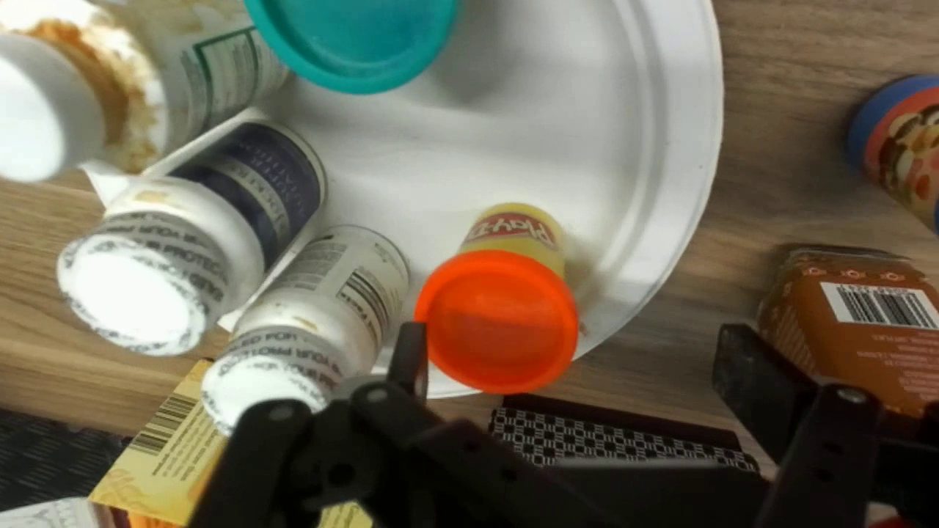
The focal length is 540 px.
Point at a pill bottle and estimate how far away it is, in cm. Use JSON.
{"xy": [191, 239], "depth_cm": 14.2}
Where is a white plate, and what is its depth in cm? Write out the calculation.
Pixel: (559, 116)
Edge pixels: (328, 178), (712, 178)
Size in the image = 712 − 328 = 384 px
Actual size ≈ 13.7 cm
Depth = focal length × actual size / size in the image = 540 × 13.7 / 384 = 19.3 cm
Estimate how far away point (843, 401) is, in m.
0.113
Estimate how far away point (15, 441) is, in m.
0.511
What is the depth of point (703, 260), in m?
0.203
